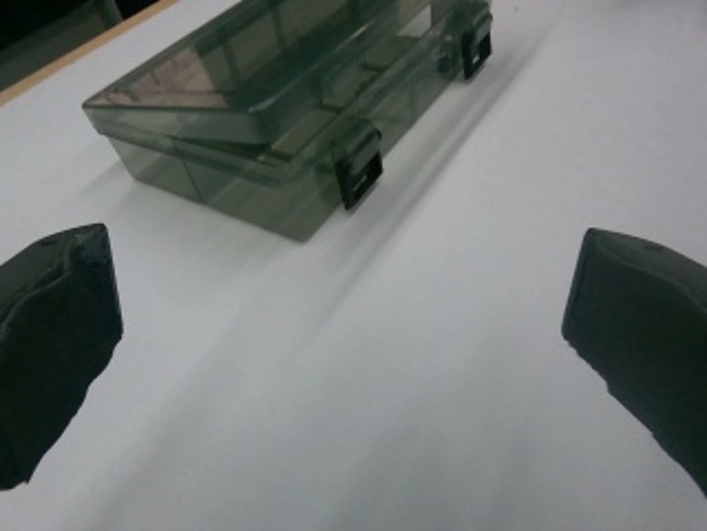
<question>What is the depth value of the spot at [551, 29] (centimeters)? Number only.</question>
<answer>30.2</answer>
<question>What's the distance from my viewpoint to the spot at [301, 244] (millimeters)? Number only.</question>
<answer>205</answer>
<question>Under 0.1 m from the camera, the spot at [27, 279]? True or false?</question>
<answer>True.</answer>
